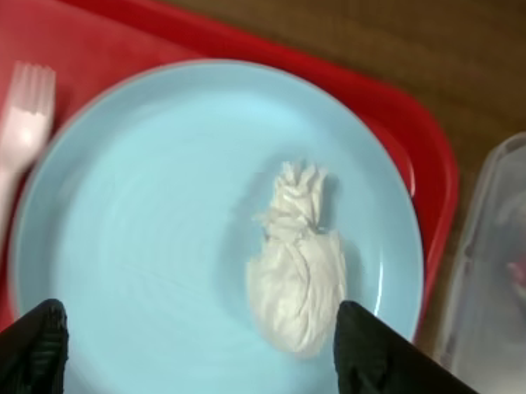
The separation between the fingertips and the red serving tray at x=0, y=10 measures 22.7 centimetres.
The forward distance from the fingertips along the gripper's pointing direction to the plate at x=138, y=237 is 11.5 centimetres.
The lateral move that lines the hand up with the plate is 3.1 centimetres left.
